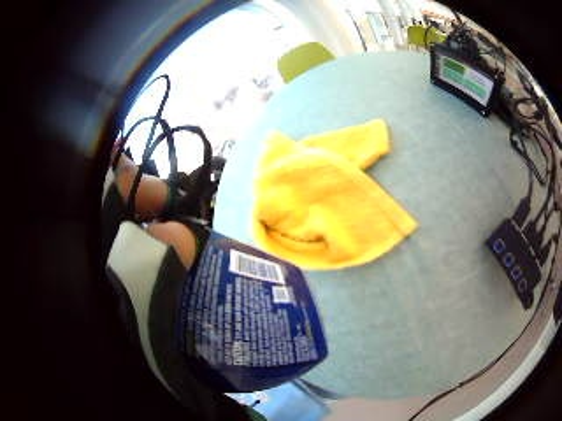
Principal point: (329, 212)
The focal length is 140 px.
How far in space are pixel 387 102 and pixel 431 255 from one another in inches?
9.88

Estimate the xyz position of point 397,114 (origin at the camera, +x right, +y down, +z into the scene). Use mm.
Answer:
(110, -157, 179)

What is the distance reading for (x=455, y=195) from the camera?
0.406 ft

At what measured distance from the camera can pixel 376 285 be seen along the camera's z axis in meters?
0.143

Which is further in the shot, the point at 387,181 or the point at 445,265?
the point at 387,181

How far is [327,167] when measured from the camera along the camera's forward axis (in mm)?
175

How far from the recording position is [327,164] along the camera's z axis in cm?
17.5

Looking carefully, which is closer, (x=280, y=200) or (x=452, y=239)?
(x=452, y=239)

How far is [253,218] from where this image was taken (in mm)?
178

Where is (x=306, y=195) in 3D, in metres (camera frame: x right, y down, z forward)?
(-0.030, -0.022, 0.186)

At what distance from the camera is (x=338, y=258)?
155 mm

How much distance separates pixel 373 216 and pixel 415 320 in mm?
135

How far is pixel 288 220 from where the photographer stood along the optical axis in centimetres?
17.9

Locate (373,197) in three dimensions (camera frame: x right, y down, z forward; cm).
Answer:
(4.9, -1.7, 15.8)

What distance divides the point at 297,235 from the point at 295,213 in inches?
1.16

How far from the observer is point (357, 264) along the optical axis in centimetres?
14.6

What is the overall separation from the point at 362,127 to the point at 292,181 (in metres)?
0.133

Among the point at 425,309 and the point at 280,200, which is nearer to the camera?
the point at 425,309

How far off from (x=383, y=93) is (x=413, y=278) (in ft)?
1.015

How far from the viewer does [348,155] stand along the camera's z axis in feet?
0.610

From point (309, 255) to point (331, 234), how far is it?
0.038m
